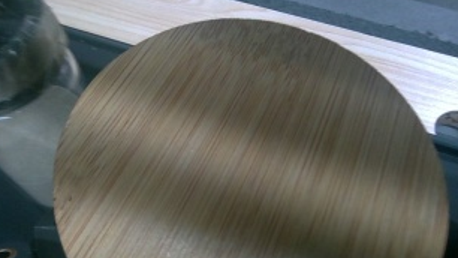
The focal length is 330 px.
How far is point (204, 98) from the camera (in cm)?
7.6
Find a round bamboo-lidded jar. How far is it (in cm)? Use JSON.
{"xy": [250, 186], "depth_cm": 6.8}
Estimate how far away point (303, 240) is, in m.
0.063
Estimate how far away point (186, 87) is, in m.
0.078
